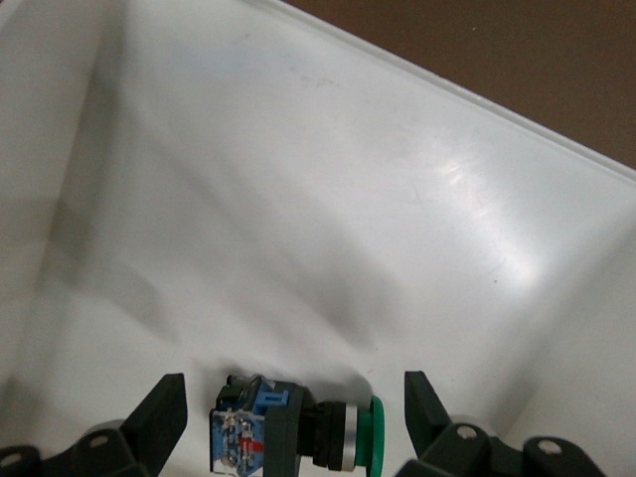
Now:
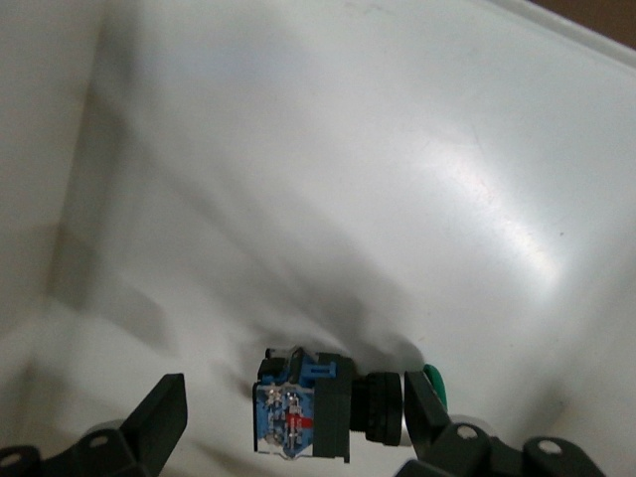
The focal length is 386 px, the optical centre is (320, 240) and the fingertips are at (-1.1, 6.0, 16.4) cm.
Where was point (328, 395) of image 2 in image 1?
[277, 422]
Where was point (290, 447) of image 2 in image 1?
[243, 469]
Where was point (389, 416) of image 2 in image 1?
[331, 444]
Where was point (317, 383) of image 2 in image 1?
[269, 410]
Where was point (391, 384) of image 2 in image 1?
[336, 413]
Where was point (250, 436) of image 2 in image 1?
[207, 458]
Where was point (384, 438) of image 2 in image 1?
[327, 464]
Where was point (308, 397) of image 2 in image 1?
[259, 423]
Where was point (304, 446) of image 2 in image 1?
[255, 468]
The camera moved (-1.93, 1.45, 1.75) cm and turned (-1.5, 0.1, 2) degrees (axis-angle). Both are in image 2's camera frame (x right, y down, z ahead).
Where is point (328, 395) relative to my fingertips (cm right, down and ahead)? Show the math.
Match in image 1: (277, 422)
Lens distortion: small
With the camera's turn undone = (277, 422) rotated by (1.5, -0.1, -2) degrees = (283, 411)
Parallax in x = 283 - 328 = -45 px
Pixels from centre = 283 - 320 = -37 px
Depth = (focal length * move right - pixels from centre * move ahead) / parallax = (386 * (-1.93) - (-37) * 1.75) / (-45) = (-744.98 - (-64.75)) / (-45) = -680.23 / (-45) = 15.1 cm
Right of the camera = (x - centre x) * depth / focal length = (328 - 320) * 15.1 / 386 = 0.3 cm
Down from the camera = (y - centre y) * depth / focal length = (395 - 240) * 15.1 / 386 = 6.1 cm
From the fingertips = (right, down, depth) - fingertips = (0.3, 6.1, 15.1) - (-1.1, 6.0, 16.4) = (1.4, 0.1, -1.3) cm
Between the fingers? yes
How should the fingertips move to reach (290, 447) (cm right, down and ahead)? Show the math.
Match in image 1: (243, 469)
Lens distortion: small
With the camera's turn undone = (243, 469) rotated by (1.5, -0.1, -2) degrees = (251, 458)
Parallax in x = 251 - 290 = -39 px
Pixels from centre = 251 - 320 = -69 px
Depth = (focal length * move right - pixels from centre * move ahead) / parallax = (386 * (-1.93) - (-69) * 1.75) / (-39) = (-744.98 - (-120.75)) / (-39) = -624.23 / (-39) = 16.0 cm
Right of the camera = (x - centre x) * depth / focal length = (290 - 320) * 16.0 / 386 = -1.2 cm
Down from the camera = (y - centre y) * depth / focal length = (447 - 240) * 16.0 / 386 = 8.6 cm
From the fingertips = (right, down, depth) - fingertips = (-1.2, 8.6, 16.0) - (-1.1, 6.0, 16.4) = (-0.1, 2.6, -0.4) cm
Between the fingers? no
